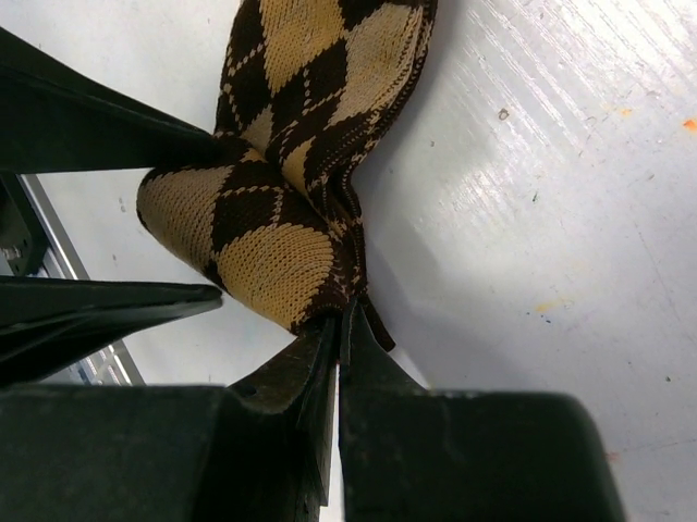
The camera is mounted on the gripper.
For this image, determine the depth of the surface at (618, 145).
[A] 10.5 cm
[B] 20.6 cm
A
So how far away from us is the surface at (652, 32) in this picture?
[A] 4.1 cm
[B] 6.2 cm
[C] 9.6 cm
C
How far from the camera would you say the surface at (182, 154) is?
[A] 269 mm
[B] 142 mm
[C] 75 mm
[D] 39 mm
B
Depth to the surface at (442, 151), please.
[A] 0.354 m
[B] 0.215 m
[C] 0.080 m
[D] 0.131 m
D
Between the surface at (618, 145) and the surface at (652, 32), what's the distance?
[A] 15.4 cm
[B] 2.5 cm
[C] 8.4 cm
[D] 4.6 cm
B
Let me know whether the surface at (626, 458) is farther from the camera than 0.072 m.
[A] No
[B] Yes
B
